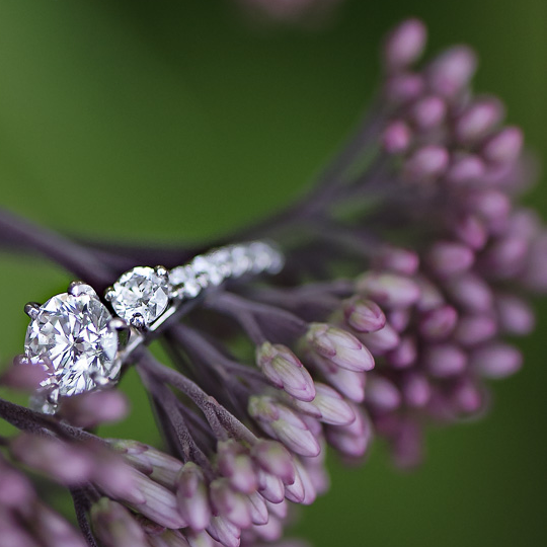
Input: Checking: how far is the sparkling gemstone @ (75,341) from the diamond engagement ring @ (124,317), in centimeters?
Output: About 0.4 centimeters.
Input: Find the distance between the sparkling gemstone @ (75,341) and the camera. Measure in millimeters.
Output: About 101 millimeters.
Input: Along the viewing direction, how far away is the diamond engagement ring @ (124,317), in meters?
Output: About 0.102 meters.
